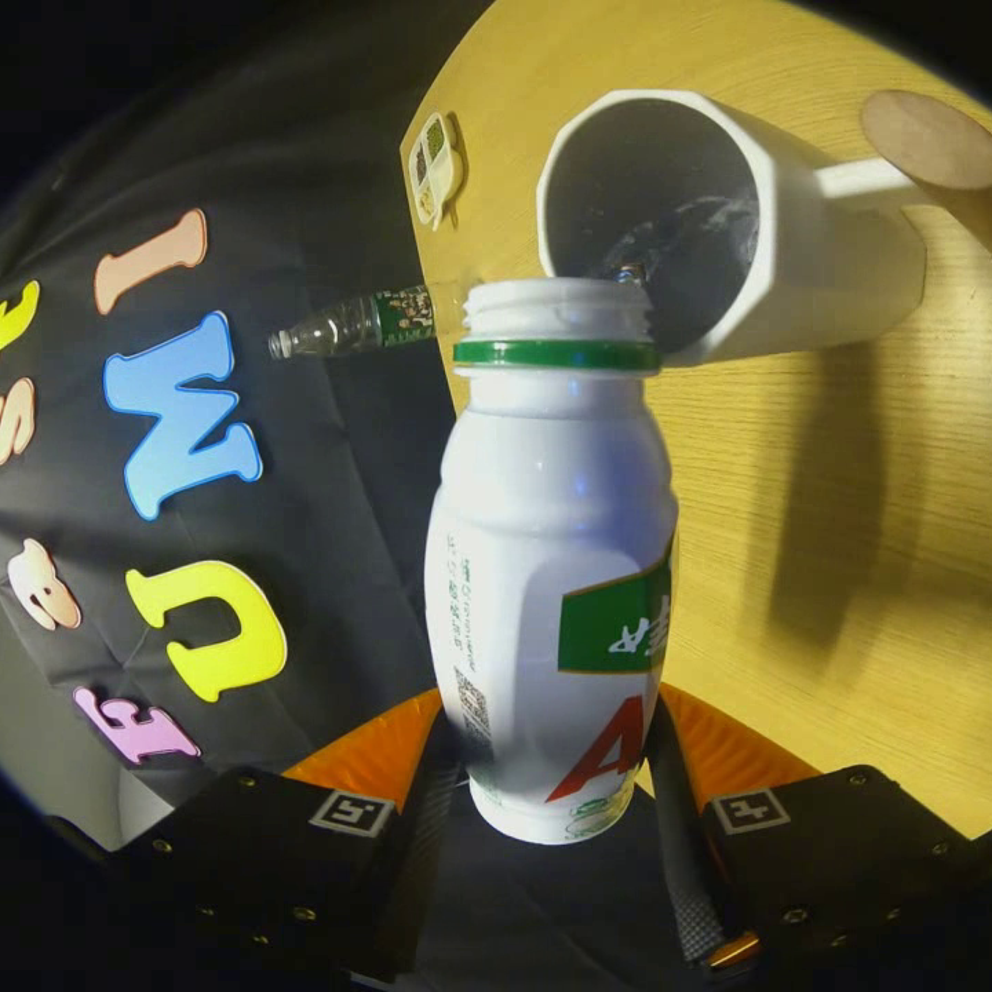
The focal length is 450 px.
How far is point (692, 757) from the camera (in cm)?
9.4
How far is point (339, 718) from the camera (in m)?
0.729
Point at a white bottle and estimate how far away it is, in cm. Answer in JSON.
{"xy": [549, 551], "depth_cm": 7.6}
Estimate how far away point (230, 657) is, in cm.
63.7
